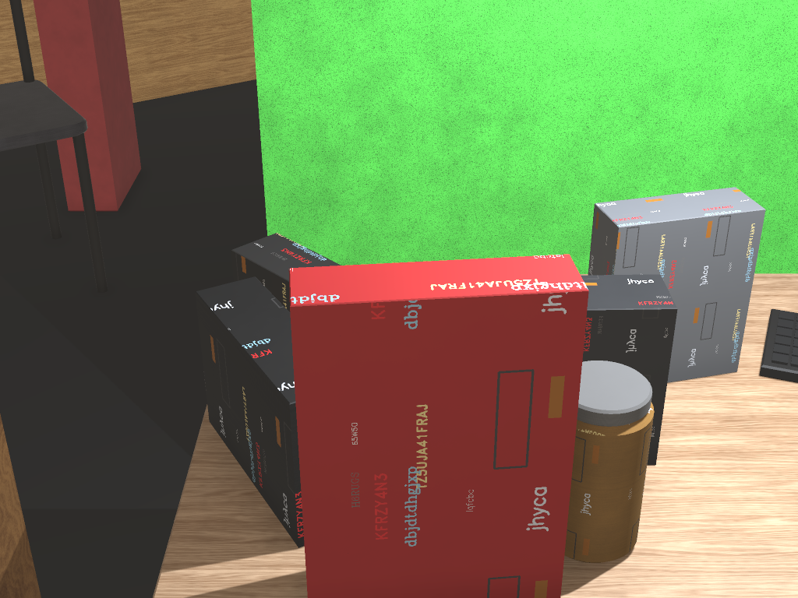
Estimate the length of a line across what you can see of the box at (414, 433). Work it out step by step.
Physical size ≈ 19.8 cm
Endpoints: (298, 439), (576, 425)
Size in the image = √((576 - 298)² + (439 - 425)²) = 278 px
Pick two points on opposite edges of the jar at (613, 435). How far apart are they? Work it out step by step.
Physical size ≈ 16.3 cm
Endpoints: (602, 561), (620, 363)
Size in the image = √((620 - 602)² + (561 - 363)²) = 199 px
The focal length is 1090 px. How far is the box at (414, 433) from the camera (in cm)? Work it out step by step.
Depth = focal length × physical size / size in the image = 1090 × 19.8 / 278 = 77.6 cm
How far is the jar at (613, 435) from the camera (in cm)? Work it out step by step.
Depth = focal length × physical size / size in the image = 1090 × 16.3 / 199 = 89.3 cm
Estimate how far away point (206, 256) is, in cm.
299.3
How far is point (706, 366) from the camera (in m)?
1.129
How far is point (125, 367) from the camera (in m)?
2.502
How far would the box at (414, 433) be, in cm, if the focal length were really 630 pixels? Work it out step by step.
Depth = focal length × physical size / size in the image = 630 × 19.8 / 278 = 44.9 cm
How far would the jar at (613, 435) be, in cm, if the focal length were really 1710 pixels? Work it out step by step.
Depth = focal length × physical size / size in the image = 1710 × 16.3 / 199 = 140.1 cm
